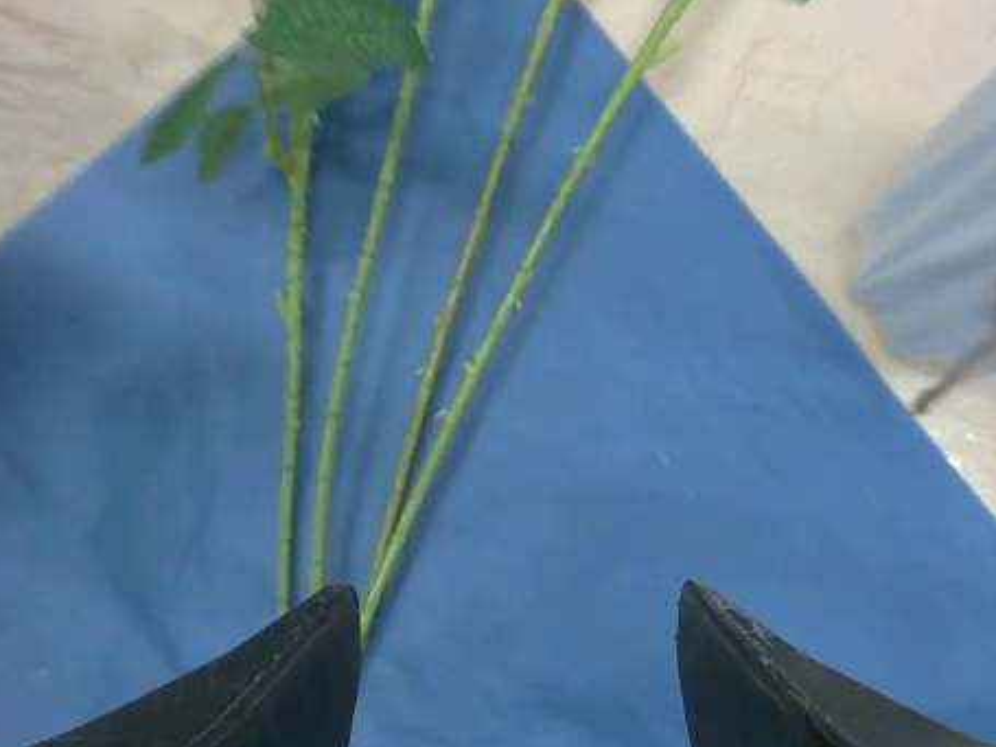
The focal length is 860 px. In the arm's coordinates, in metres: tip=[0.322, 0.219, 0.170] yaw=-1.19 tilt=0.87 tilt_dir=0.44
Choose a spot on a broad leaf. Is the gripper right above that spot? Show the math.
Broad leaf: pixel (320, 20)
Spot straight below the gripper: (559, 547)
Error right in the picture ≈ -0.058 m
Error up in the picture ≈ 0.145 m
Picture right, in the arm's axes = (cos(yaw), sin(yaw)) = (cos(-1.19), sin(-1.19)) = (0.372, -0.928)
Picture up, in the arm's axes = (-sin(yaw), cos(yaw)) = (0.928, 0.372)
Move = error right · picture right + error up · picture up = -0.058 · (0.372, -0.928) + 0.145 · (0.928, 0.372) = (0.113, 0.108) m
Goal = tip + move = (0.322, 0.219) + (0.113, 0.108) = (0.435, 0.327) m
Distance to move = √(0.113² + 0.108²) = 0.156 m
Lined up (within 0.02 m)? 0.156 ≥ 0.02, so no
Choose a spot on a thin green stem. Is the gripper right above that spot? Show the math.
Thin green stem: pixel (360, 290)
Spot straight below the gripper: (559, 547)
Error right in the picture ≈ -0.064 m
Error up in the picture ≈ 0.087 m
Picture right, in the arm's axes = (cos(yaw), sin(yaw)) = (cos(-1.19), sin(-1.19)) = (0.372, -0.928)
Picture up, in the arm's axes = (-sin(yaw), cos(yaw)) = (0.928, 0.372)
Move = error right · picture right + error up · picture up = -0.064 · (0.372, -0.928) + 0.087 · (0.928, 0.372) = (0.057, 0.092) m
Goal = tip + move = (0.322, 0.219) + (0.057, 0.092) = (0.379, 0.311) m
Distance to move = √(0.057² + 0.092²) = 0.108 m
Lined up (within 0.02 m)? 0.108 ≥ 0.02, so no
